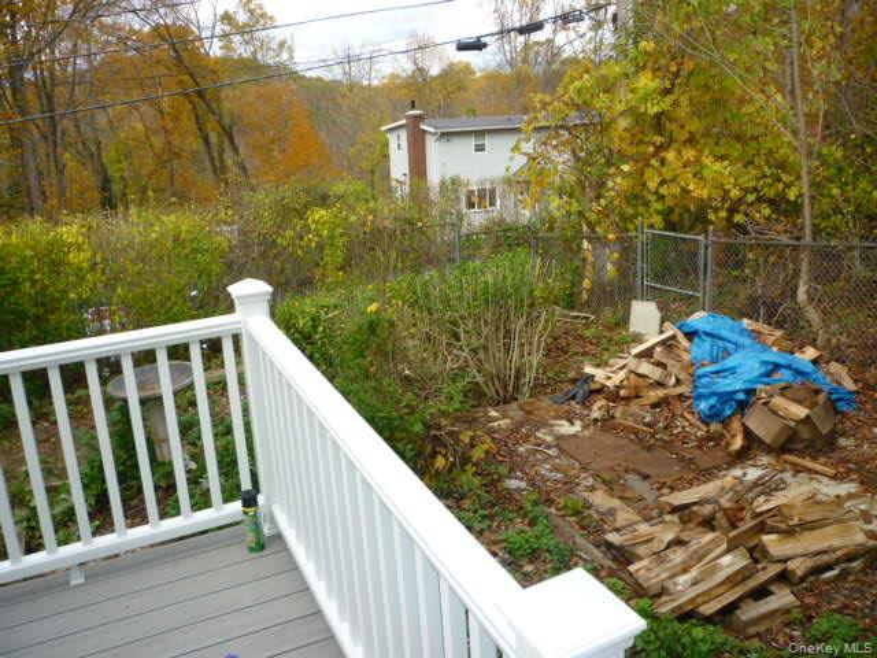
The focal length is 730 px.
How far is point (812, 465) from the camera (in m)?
4.627
